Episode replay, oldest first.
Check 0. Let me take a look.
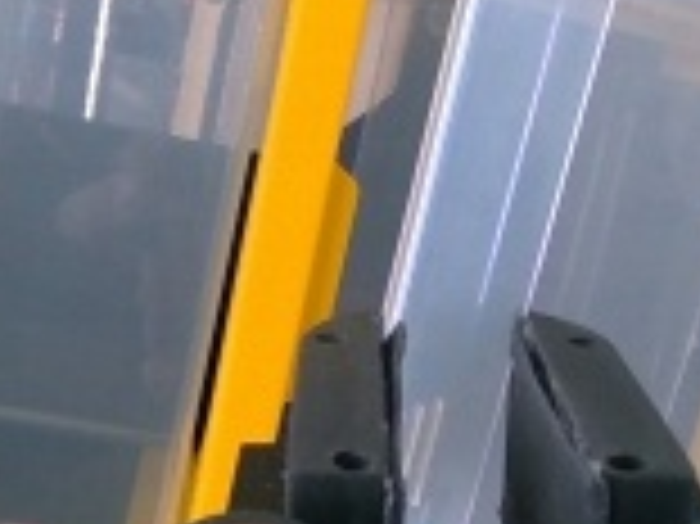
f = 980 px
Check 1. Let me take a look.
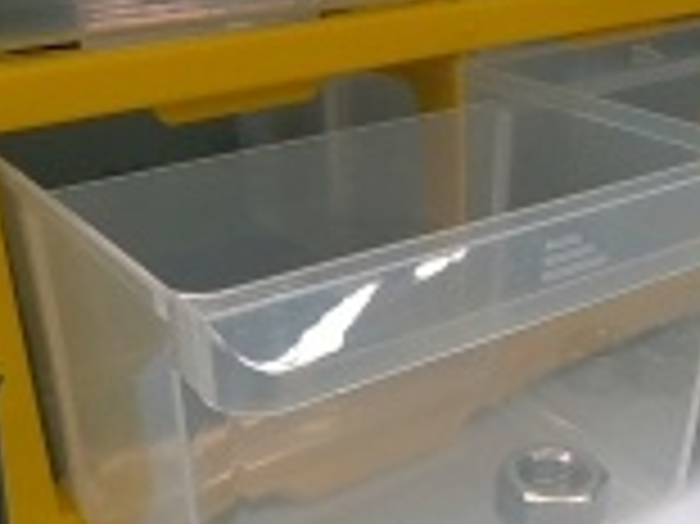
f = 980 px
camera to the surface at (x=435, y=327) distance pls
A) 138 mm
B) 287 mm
A) 138 mm
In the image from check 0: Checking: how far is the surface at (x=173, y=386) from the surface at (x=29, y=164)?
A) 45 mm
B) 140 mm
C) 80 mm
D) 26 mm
A) 45 mm
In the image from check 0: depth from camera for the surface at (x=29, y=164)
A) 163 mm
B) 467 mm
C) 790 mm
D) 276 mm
A) 163 mm
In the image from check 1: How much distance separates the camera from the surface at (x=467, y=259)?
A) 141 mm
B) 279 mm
A) 141 mm
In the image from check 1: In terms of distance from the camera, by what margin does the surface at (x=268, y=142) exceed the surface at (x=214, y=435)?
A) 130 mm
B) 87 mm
B) 87 mm
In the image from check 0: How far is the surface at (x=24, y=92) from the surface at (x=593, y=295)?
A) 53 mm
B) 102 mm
B) 102 mm
